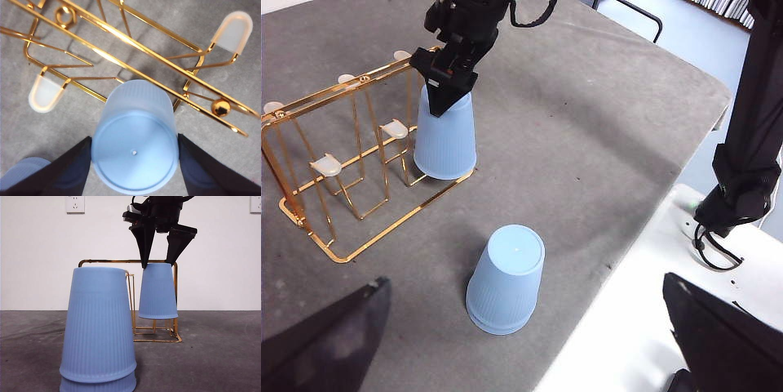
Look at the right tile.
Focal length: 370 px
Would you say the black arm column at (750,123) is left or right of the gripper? right
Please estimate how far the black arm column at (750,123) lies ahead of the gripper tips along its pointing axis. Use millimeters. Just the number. 339
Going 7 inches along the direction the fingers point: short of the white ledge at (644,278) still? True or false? True.
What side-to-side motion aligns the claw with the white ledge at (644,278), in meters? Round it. 0.16 to the right
